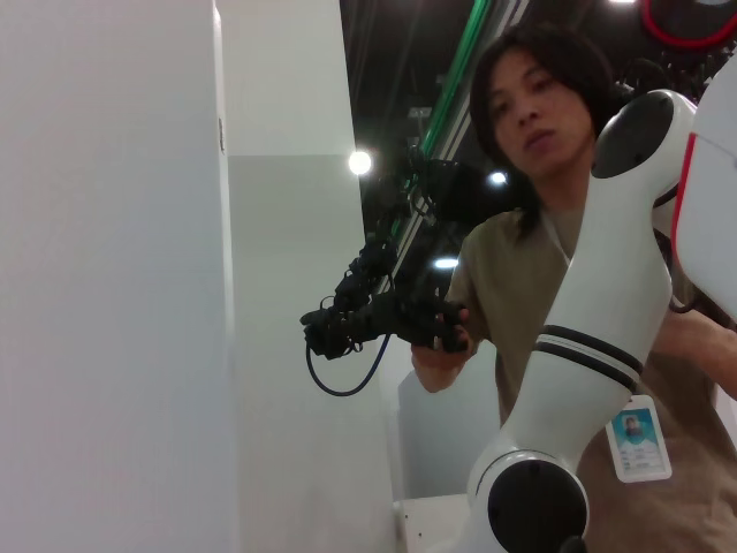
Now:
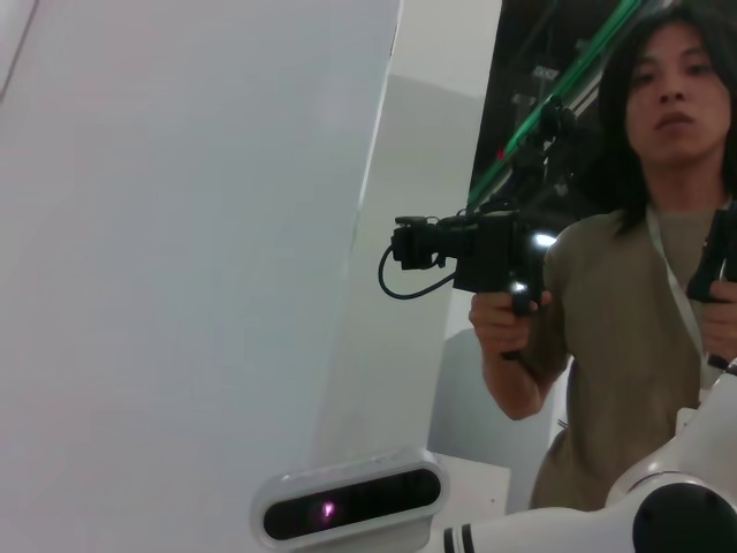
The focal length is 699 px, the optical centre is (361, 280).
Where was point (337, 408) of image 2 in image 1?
[295, 485]
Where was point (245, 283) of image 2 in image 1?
[133, 395]
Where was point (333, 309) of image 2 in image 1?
[224, 394]
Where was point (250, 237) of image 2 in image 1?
[127, 350]
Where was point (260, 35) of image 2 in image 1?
[91, 161]
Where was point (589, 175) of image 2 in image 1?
[448, 201]
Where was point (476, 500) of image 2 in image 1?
[453, 533]
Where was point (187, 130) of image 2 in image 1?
[41, 267]
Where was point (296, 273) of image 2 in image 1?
[180, 370]
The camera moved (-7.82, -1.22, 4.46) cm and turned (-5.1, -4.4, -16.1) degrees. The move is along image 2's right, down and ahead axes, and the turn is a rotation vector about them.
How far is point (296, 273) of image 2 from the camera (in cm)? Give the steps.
Match in image 1: (180, 370)
Lens distortion: small
With the camera's turn undone = (180, 370) rotated by (5.1, 4.4, 16.1) degrees = (228, 262)
Disparity in x = 228 - 296 = -68 px
Pixels from centre = 228 - 361 = -133 px
Depth = (focal length · move right - pixels from centre · move ahead) / disparity = (699 · (-7.82) - (-133) · 4.46) / (-68) = (-5466.18 - (-593.18)) / (-68) = -4873 / (-68) = 71.7 cm
